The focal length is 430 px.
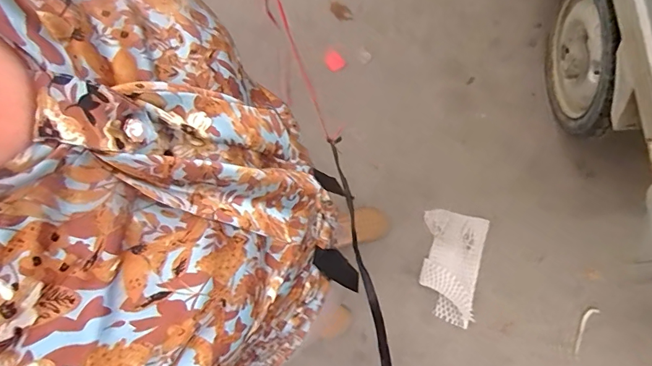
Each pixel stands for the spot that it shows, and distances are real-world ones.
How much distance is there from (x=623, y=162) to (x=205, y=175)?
1.478 meters

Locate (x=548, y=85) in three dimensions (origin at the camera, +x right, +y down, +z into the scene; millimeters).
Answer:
(725, -318, 1403)

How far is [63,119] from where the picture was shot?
0.173 m

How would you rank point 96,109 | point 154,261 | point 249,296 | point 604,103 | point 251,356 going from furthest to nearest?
1. point 604,103
2. point 251,356
3. point 249,296
4. point 154,261
5. point 96,109

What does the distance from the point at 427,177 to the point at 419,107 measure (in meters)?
0.254

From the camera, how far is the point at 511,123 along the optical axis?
1418 millimetres

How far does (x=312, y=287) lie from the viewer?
0.479 m

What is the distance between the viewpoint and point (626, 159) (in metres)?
1.331

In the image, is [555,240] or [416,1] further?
[416,1]

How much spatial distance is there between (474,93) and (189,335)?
145.2 centimetres

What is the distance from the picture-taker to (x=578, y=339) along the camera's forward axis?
126.3 cm

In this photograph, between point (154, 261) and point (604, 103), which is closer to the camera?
point (154, 261)

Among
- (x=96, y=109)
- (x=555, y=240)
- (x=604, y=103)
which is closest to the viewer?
(x=96, y=109)

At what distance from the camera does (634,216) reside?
4.124 ft

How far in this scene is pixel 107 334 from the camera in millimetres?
192

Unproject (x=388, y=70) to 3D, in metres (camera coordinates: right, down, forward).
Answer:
(0.227, -0.413, 1.572)

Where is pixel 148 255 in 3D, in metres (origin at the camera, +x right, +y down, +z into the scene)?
(-0.088, 0.036, 0.213)

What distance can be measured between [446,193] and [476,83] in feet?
1.321

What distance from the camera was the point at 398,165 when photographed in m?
1.486

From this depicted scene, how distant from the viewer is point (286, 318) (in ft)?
1.347

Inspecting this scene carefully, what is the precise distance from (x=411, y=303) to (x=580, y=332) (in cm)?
49.8

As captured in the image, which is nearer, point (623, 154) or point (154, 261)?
point (154, 261)

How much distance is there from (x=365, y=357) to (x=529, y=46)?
1199 millimetres
